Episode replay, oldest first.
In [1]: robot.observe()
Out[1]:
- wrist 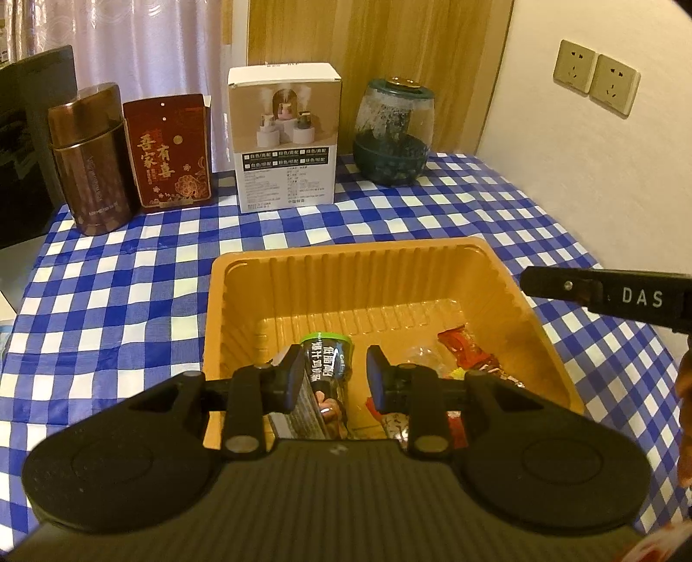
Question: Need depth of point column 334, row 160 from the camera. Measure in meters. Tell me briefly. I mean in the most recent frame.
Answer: Around 0.407 metres.

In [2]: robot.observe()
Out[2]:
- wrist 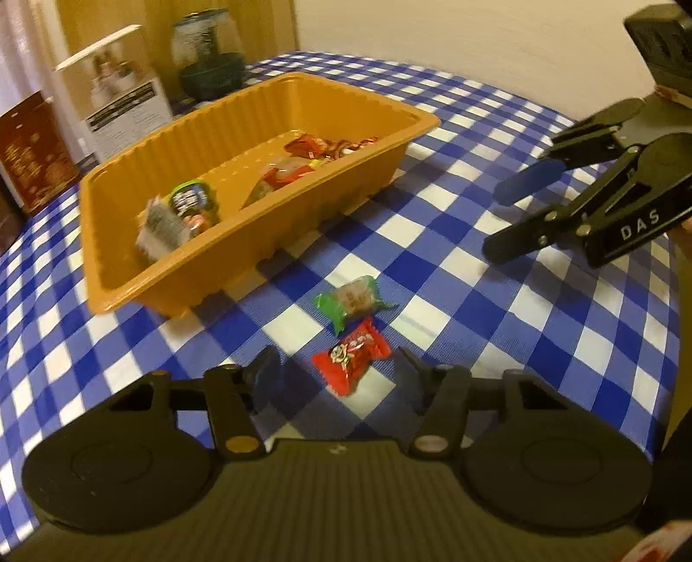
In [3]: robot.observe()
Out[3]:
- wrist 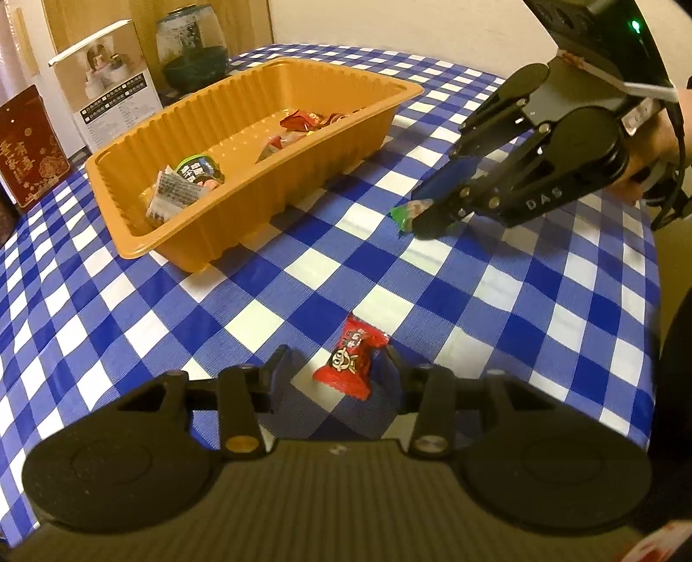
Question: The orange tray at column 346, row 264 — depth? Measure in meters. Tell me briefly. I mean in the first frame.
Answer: 0.296 metres or so.

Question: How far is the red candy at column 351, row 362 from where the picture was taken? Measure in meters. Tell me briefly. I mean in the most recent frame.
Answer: Close to 0.152 metres.

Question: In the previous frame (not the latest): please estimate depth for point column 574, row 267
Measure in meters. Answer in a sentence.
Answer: Its depth is about 0.202 metres.

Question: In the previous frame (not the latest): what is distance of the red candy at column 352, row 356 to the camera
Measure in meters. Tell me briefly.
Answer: 0.166 metres from the camera.

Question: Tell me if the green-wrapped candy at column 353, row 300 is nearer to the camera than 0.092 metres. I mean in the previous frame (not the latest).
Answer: no

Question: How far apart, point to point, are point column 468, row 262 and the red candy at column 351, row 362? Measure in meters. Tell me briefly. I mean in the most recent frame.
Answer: Roughly 0.111 metres.

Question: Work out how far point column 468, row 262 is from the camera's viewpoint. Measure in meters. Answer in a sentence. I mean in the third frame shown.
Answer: That's 0.207 metres.

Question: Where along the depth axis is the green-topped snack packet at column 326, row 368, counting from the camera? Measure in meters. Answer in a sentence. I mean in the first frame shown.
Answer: It's roughly 0.255 metres from the lens.

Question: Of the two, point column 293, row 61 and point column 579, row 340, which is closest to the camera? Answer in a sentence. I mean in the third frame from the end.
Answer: That would be point column 579, row 340.

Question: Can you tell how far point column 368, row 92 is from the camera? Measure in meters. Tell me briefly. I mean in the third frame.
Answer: Roughly 0.285 metres from the viewpoint.

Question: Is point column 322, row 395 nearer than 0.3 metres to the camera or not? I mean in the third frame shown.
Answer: yes

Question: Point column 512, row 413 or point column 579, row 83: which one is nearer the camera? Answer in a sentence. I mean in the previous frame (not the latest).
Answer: Point column 512, row 413 is closest.

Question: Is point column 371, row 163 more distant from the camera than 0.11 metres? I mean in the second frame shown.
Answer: yes

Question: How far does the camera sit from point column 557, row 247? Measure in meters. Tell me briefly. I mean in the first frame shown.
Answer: Maybe 0.446 metres.

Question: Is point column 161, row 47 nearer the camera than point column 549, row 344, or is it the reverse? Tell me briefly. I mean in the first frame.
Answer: Closer: point column 549, row 344

